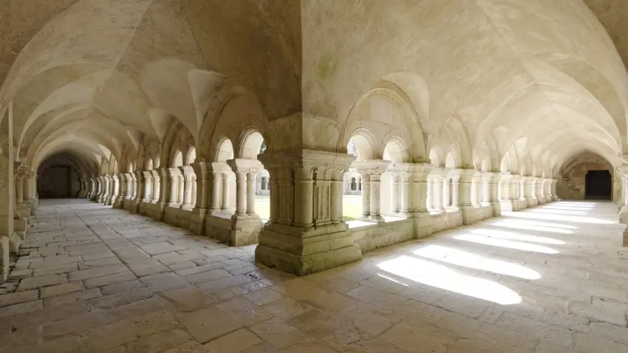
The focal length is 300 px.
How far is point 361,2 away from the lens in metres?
3.91

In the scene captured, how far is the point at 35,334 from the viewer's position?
236cm

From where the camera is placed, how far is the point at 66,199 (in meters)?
21.1

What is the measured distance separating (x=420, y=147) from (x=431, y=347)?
5.29 meters

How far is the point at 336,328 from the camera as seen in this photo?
2.46 metres

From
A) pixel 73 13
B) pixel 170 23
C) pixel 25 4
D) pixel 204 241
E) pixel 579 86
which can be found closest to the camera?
pixel 25 4

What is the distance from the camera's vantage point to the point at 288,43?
3990 millimetres

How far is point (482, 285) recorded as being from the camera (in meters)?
3.54

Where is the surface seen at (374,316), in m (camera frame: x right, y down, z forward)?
(0.54, 1.24, 2.68)

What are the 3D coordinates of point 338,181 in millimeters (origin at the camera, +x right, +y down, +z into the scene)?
(380, 76, 4793)

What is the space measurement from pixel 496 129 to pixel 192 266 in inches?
419

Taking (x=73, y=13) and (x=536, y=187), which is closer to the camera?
(x=73, y=13)

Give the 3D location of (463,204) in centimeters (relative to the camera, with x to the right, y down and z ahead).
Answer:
(439, 81, 888)

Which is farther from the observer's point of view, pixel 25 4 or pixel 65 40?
pixel 65 40

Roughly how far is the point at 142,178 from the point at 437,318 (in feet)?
38.7

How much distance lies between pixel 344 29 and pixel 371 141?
2.43 meters

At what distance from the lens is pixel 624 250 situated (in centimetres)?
537

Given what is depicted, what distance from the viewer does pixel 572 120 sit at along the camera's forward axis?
11.8 m

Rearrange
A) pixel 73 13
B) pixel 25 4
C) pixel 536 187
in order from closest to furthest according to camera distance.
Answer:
pixel 25 4
pixel 73 13
pixel 536 187

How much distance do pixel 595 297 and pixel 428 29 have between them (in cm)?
418

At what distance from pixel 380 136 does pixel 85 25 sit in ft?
16.5

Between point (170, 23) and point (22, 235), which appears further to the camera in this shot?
point (22, 235)

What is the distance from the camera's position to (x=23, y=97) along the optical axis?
606 centimetres
